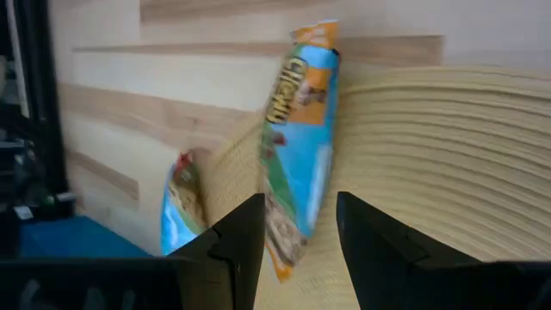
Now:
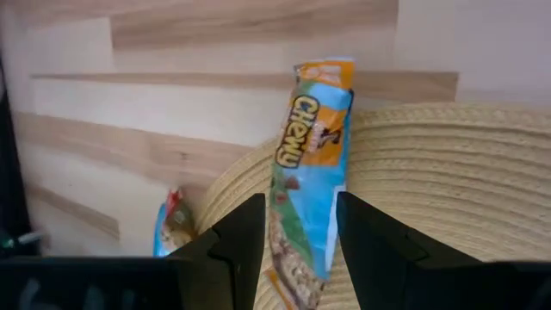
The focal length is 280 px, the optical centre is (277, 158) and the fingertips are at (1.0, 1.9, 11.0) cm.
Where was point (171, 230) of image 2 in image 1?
[178, 186]
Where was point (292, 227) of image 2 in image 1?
[277, 182]
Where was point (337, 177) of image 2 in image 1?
[322, 136]
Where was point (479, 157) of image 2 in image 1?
[458, 118]
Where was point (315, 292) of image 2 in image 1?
[297, 245]
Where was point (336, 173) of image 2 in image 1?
[321, 131]
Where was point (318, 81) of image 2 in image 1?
[308, 43]
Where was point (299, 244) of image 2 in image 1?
[283, 199]
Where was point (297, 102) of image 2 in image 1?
[288, 64]
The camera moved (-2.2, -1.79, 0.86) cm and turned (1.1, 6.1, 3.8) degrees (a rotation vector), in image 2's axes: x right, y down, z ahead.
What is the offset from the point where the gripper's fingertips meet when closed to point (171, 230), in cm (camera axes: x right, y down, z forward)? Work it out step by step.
Same point in image 1: (178, 186)
Lens distortion: small
Corrected for the turn = (178, 186) rotated by (-1.1, -6.1, -3.8) degrees = (145, 201)
Parallax in y = 201 − 230 = -29 px
Pixels from centre = 201 − 158 = 43 px
Depth = (focal length × move down − pixels from centre × move ahead) ÷ parallax = (280 × (-1.79) − 43 × 0.86) ÷ (-29) = (-501.2 − 36.98) ÷ (-29) = -538.18 ÷ (-29) = 18.6 cm
Right of the camera = (x − centre x) × depth ÷ focal length = (171 − 277) × 18.6 ÷ 280 = -7.0 cm
Down from the camera = (y − centre y) × depth ÷ focal length = (230 − 158) × 18.6 ÷ 280 = 4.8 cm
Offset = (right, down, depth) − fingertips = (-7.0, 4.8, 18.6) − (1.0, 1.9, 11.0) = (-8.0, 2.9, 7.6) cm
Between the fingers? no
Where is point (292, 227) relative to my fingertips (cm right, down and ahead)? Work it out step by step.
Same point in image 1: (277, 182)
Lens distortion: small
Corrected for the turn = (277, 182) rotated by (-1.1, -6.1, -3.8) degrees = (249, 189)
Parallax in x = 249 − 292 = -43 px
Pixels from centre = 249 − 277 = -28 px
Depth = (focal length × move right − pixels from centre × move ahead) ÷ parallax = (280 × (-2.2) − (-28) × 0.86) ÷ (-43) = (-616 − (-24.08)) ÷ (-43) = -591.92 ÷ (-43) = 13.8 cm
Right of the camera = (x − centre x) × depth ÷ focal length = (292 − 277) × 13.8 ÷ 280 = 0.7 cm
Down from the camera = (y − centre y) × depth ÷ focal length = (227 − 158) × 13.8 ÷ 280 = 3.4 cm
Offset = (right, down, depth) − fingertips = (0.7, 3.4, 13.8) − (1.0, 1.9, 11.0) = (-0.3, 1.5, 2.8) cm
Between the fingers? no
